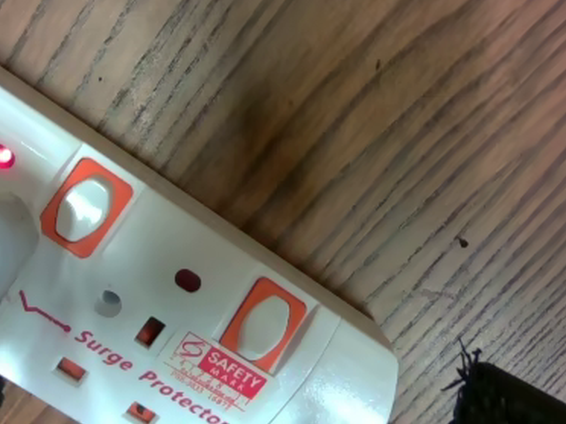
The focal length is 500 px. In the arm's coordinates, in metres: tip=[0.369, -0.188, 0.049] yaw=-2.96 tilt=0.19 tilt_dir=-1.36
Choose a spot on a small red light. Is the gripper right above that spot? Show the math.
Small red light: at (0, 152)
Going straight down, the gripper lands at: (224, 314)
Gap right in the picture ~ -0.054 m
Gap up in the picture ~ 0.042 m
Picture right, in the arm's axes = (cos(yaw), sin(yaw)) = (cos(-2.96), sin(-2.96)) = (-0.984, -0.181)
Picture up, in the arm's axes = (-sin(yaw), cos(yaw)) = (0.181, -0.984)
Move = gap right * picture right + gap up * picture up = -0.054 * (-0.984, -0.181) + 0.042 * (0.181, -0.984) = (0.061, -0.032) m
New position = tip + move = (0.369, -0.188) + (0.061, -0.032) = (0.430, -0.220) m
Distance to move = sqrt(0.061**2 + (-0.032)**2) = 0.069 m
Lined up (within 0.02 m)? 0.069 >= 0.02, so no
